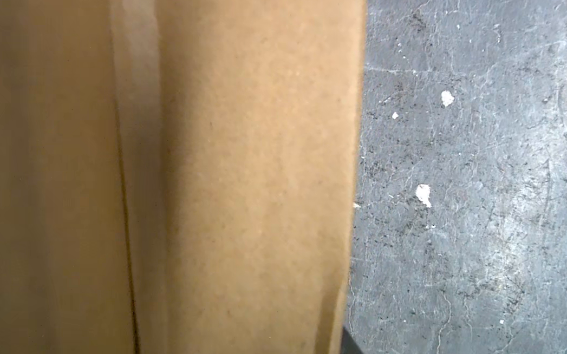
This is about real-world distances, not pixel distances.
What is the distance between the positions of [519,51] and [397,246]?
11.8 cm

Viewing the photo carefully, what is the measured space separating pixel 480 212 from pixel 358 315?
0.09 metres

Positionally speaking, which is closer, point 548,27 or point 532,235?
point 548,27

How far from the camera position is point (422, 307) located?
0.24 meters

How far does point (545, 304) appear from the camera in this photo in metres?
0.23

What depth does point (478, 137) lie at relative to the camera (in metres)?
0.21

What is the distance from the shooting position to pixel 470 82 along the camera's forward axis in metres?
0.21

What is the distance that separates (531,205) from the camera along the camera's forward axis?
0.711 feet

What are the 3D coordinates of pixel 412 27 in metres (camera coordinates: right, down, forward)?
(0.070, -0.078, 0.204)

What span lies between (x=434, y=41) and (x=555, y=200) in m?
0.10

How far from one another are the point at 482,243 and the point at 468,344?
58mm

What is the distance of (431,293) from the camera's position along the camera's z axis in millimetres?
237

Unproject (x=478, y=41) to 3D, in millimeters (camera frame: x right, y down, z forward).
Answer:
(101, -68, 202)

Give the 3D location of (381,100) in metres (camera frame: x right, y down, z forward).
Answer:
(0.055, -0.042, 0.216)

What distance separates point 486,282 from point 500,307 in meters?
0.01

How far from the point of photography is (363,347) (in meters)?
0.25

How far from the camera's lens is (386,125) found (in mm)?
218

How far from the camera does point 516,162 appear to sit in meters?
0.21

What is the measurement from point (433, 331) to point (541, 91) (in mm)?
140
